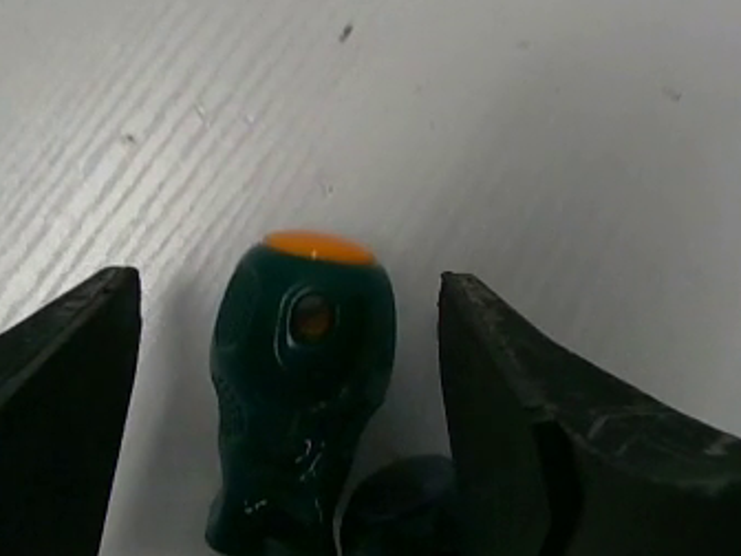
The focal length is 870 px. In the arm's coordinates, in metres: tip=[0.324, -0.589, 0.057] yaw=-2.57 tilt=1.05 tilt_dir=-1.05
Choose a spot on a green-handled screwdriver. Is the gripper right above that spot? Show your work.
Green-handled screwdriver: pixel (305, 323)
Where the gripper would land: (284, 291)
Offset right in the picture: about 0.003 m
Offset up in the picture: about -0.006 m
Picture right, in the arm's axes = (cos(yaw), sin(yaw)) = (cos(-2.57), sin(-2.57)) = (-0.841, -0.541)
Picture up, in the arm's axes = (-sin(yaw), cos(yaw)) = (0.541, -0.841)
Move = offset right * picture right + offset up * picture up = 0.003 * (-0.841, -0.541) + (-0.006) * (0.541, -0.841) = (-0.006, 0.003) m
New position = tip + move = (0.324, -0.589) + (-0.006, 0.003) = (0.318, -0.586) m
Distance to move = sqrt((-0.006)^2 + 0.003^2) = 0.007 m
Lined up (within 0.02 m)? 0.007 < 0.02, so yes
